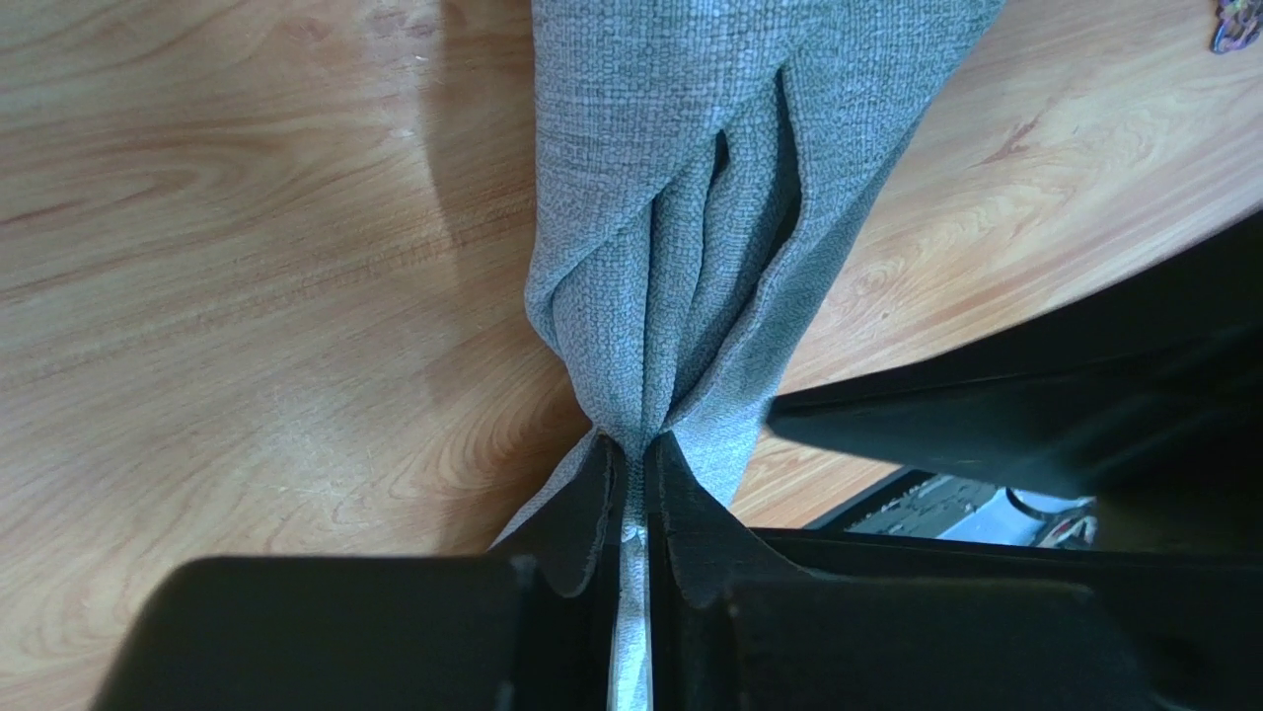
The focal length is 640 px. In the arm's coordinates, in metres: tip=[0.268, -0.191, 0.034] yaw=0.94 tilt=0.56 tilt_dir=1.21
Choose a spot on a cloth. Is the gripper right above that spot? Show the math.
Cloth: at (730, 110)
Spot straight below the gripper: (582, 372)
Error right in the image ≈ 0.009 m
Error up in the image ≈ 0.079 m
Image right, in the arm's axes = (cos(yaw), sin(yaw)) = (cos(0.94), sin(0.94)) = (0.590, 0.808)
Image up, in the arm's axes = (-sin(yaw), cos(yaw)) = (-0.808, 0.590)
Move = error right · image right + error up · image up = 0.009 · (0.590, 0.808) + 0.079 · (-0.808, 0.590) = (-0.059, 0.054) m
New position = tip + move = (0.268, -0.191) + (-0.059, 0.054) = (0.209, -0.137) m
Length of the move = √((-0.059)² + 0.054²) = 0.080 m
Lined up (within 0.02 m)? 0.080 ≥ 0.02, so no
